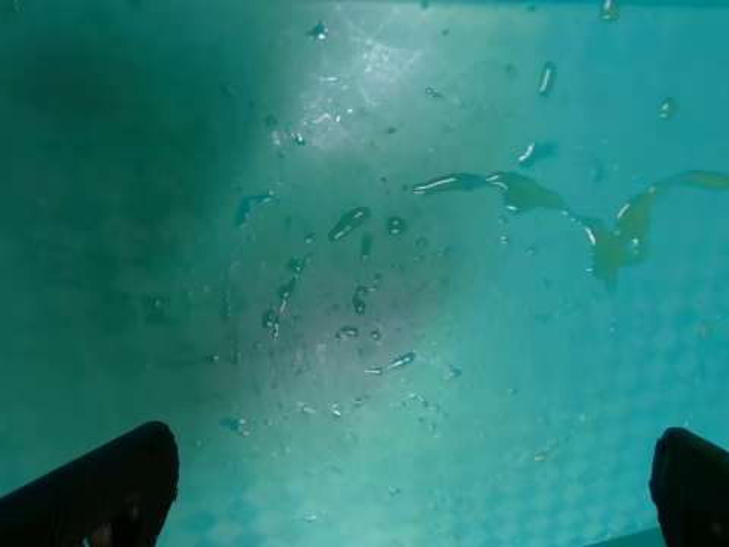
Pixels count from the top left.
the spot at pixel (697, 523)/the spot at pixel (479, 239) closer to camera ... the spot at pixel (697, 523)
Distance (the spot at pixel (479, 239), the spot at pixel (492, 142)) ... 1.4 in
camera distance difference the spot at pixel (142, 120) vs the spot at pixel (102, 517) ... 2.7 in
straight-line distance the spot at pixel (697, 523) to the spot at pixel (564, 35) ... 5.7 in
3D dist the spot at pixel (142, 120) to the spot at pixel (623, 269) ... 7.2 in
measured depth of the spot at pixel (623, 269) ... 7.7 in
distance from camera to the spot at pixel (492, 142) ... 6.5 in
